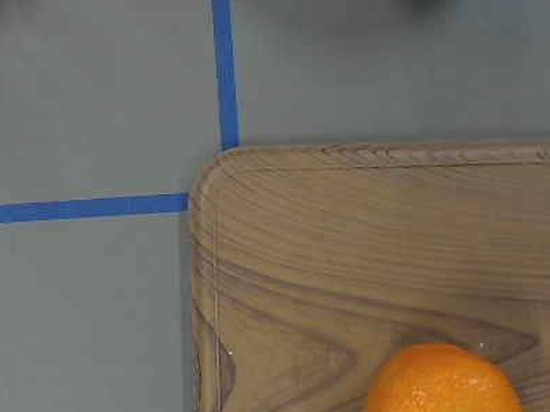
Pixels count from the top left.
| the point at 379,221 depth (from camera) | 0.346 m |
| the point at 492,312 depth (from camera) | 0.347 m |
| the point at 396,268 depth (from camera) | 0.345 m |
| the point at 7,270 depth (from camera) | 0.340 m |
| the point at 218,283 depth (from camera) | 0.338 m |
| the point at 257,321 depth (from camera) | 0.338 m |
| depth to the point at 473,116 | 0.364 m |
